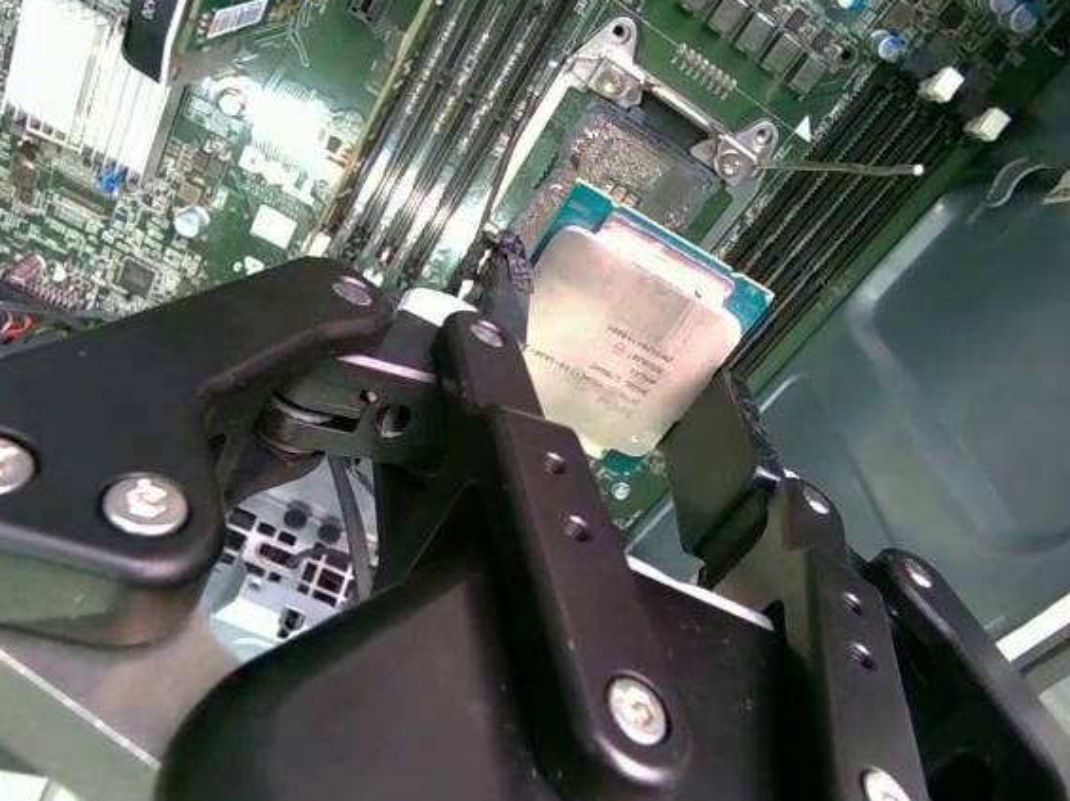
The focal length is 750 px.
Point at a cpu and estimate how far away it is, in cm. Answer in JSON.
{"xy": [635, 339], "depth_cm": 15.1}
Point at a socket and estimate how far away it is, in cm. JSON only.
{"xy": [644, 158], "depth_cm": 24.5}
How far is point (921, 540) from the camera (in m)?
0.194
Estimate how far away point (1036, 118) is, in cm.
23.0
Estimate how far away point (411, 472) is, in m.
0.114
